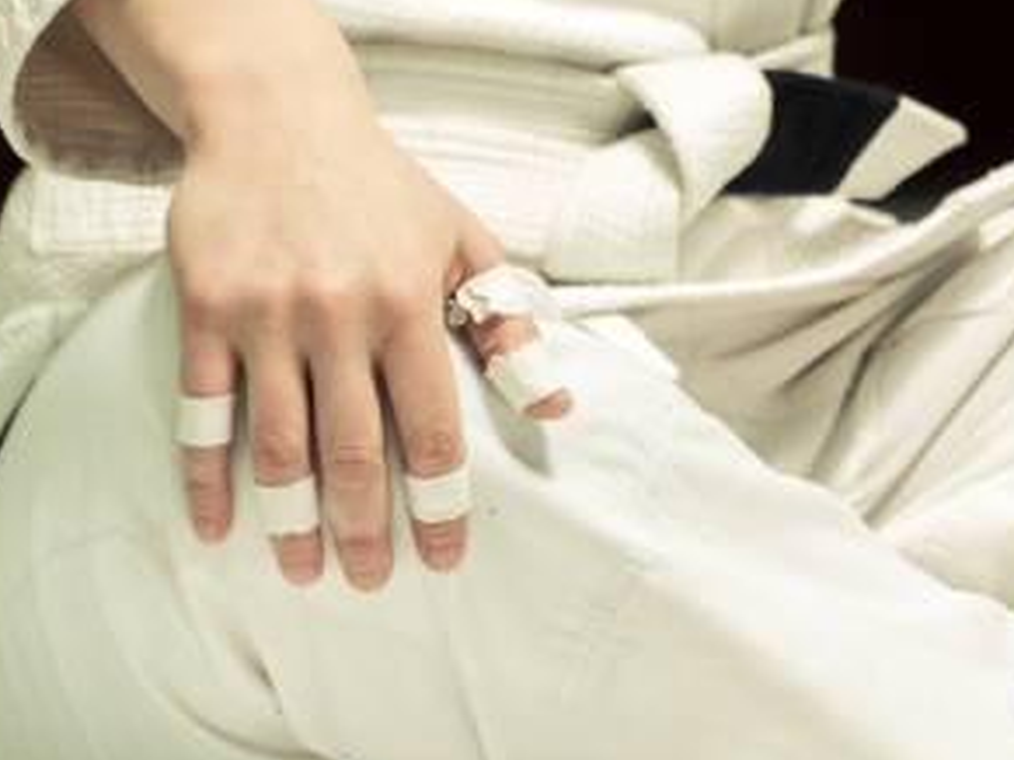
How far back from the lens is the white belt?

7.5ft

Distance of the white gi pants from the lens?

6.7ft

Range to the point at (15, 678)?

7.0ft

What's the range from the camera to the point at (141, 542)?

6.7ft

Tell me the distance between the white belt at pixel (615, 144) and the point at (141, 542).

1.0ft

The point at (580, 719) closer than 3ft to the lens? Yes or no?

no

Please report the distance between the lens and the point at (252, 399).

6.4ft

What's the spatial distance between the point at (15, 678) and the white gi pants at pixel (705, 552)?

0.8ft

